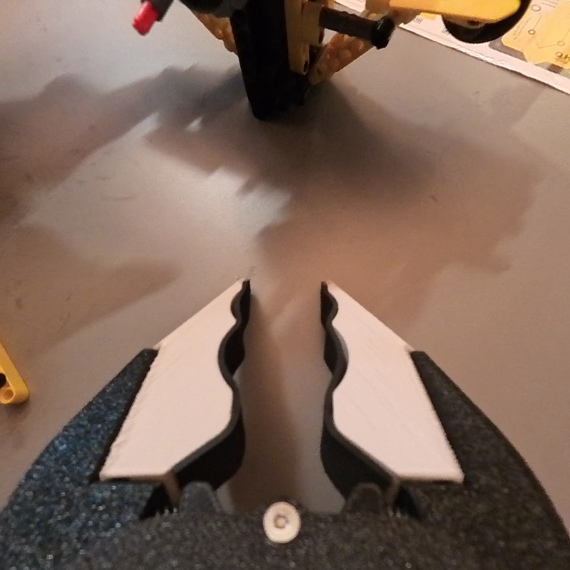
Question: What depth would a depth sensor at the camera report for the spot at column 156, row 78?
Options: 0.13 metres | 0.21 metres | 0.05 metres | 0.08 metres
Answer: 0.21 metres

Question: What depth would a depth sensor at the camera report for the spot at column 565, row 491?
Options: 0.22 metres | 0.12 metres | 0.03 metres | 0.06 metres
Answer: 0.12 metres

Question: What depth would a depth sensor at the camera report for the model at column 279, row 32?
Options: 0.16 metres | 0.09 metres
Answer: 0.16 metres

Question: What depth would a depth sensor at the camera report for the spot at column 156, row 483?
Options: 0.22 metres | 0.03 metres | 0.06 metres | 0.11 metres
Answer: 0.06 metres

Question: What depth would a depth sensor at the camera report for the spot at column 143, row 1?
Options: 0.10 metres | 0.16 metres
Answer: 0.10 metres

Question: What depth would a depth sensor at the camera report for the spot at column 29, row 90?
Options: 0.14 metres | 0.21 metres
Answer: 0.21 metres

Question: Need depth of the spot at column 126, row 453 from the camera.
Options: 0.06 metres | 0.13 metres
Answer: 0.06 metres

